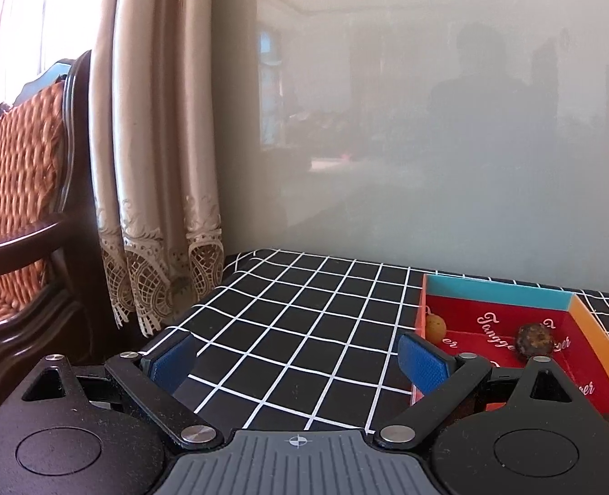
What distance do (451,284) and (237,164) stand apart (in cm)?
39.8

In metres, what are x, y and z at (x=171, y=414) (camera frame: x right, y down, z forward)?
(-0.030, 0.037, 0.065)

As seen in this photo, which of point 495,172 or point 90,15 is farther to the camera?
point 90,15

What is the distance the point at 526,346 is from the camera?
0.244 m

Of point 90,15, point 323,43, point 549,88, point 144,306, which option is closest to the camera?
point 549,88

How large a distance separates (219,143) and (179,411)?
543 millimetres

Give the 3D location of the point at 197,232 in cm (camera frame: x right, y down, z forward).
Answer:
(-17.0, -2.5, 52.1)

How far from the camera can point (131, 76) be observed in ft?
1.296

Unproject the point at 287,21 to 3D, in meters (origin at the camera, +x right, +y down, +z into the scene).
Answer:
(-0.026, -0.355, 0.445)

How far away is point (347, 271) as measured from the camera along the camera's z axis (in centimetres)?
44.4

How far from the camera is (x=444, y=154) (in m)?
0.434

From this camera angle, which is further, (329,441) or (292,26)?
(292,26)

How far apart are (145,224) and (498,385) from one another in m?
0.488

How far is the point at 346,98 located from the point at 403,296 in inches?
11.37

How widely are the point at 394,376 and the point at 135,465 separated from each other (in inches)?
9.40

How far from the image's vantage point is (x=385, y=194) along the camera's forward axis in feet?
1.585

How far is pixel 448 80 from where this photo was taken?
399mm

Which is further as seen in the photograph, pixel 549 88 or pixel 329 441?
pixel 549 88

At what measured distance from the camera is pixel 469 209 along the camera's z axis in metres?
0.444

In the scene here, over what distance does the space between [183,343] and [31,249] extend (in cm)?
47.6

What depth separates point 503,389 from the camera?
0.081 m

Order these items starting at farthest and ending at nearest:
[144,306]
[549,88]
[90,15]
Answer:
[90,15] → [144,306] → [549,88]

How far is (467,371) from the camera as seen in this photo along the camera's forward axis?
3.34 inches
